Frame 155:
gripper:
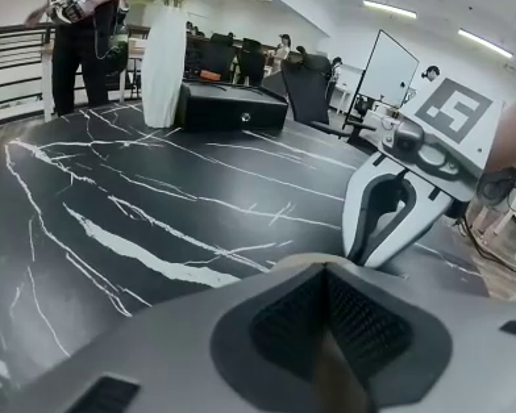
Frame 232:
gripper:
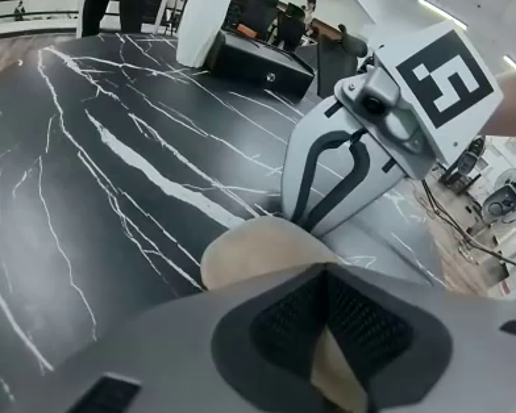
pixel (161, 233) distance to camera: 0.16 m.
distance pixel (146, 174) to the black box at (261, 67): 0.32 m.
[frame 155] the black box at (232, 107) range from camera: 0.37 m.
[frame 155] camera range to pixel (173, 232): 0.20 m.
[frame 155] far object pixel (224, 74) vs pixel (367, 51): Pixel (367, 51).
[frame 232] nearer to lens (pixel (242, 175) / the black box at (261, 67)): Pixel (242, 175).
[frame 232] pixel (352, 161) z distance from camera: 0.35 m.
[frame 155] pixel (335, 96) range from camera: 4.74 m.
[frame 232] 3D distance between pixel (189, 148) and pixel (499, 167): 5.23 m.
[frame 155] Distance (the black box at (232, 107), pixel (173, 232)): 0.28 m.
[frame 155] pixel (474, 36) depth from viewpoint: 1.45 m.
